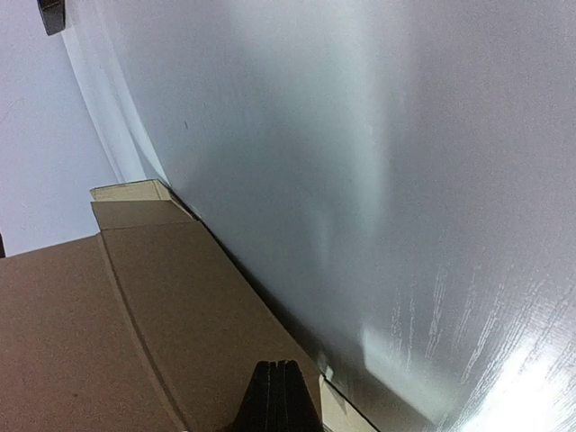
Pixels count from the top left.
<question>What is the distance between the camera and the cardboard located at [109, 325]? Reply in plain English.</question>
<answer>9.9 centimeters.</answer>
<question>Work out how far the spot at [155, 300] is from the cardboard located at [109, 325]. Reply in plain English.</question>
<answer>Around 2.2 centimeters, point to point.</answer>
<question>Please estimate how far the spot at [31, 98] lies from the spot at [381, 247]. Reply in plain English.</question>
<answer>It's about 63.4 centimeters.</answer>
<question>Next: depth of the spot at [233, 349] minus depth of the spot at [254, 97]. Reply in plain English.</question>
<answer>The spot at [233, 349] is farther by 2.9 centimeters.</answer>
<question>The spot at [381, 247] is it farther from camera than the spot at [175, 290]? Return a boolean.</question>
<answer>false</answer>
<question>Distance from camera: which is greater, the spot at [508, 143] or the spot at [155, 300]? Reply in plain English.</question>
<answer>The more distant is the spot at [155, 300].</answer>
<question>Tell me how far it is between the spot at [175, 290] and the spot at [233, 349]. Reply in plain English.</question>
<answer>Approximately 3.7 centimeters.</answer>
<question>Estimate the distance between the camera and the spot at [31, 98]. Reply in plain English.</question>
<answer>Looks like 41.1 centimeters.</answer>
